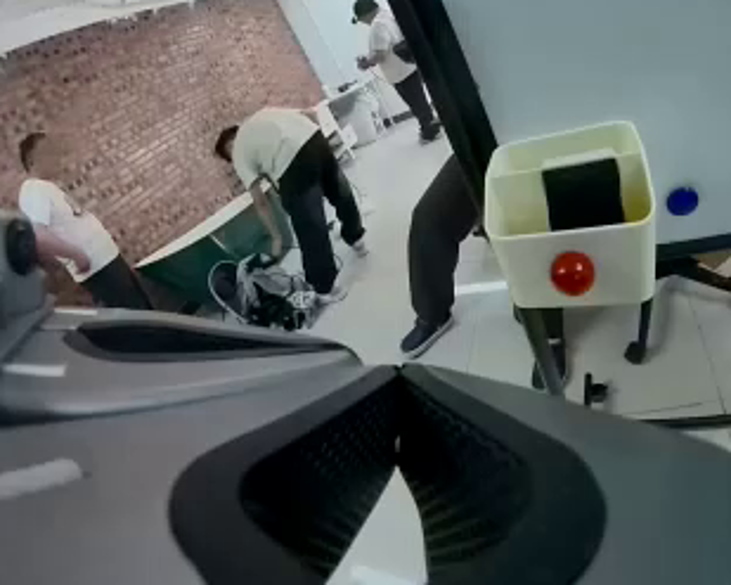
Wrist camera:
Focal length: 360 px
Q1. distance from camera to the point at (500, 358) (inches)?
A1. 49.4in

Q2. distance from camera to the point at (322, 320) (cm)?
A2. 195.0cm

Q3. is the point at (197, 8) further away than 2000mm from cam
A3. yes

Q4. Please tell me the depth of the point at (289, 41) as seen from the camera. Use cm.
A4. 368.9cm

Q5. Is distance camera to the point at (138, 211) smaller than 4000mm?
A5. yes

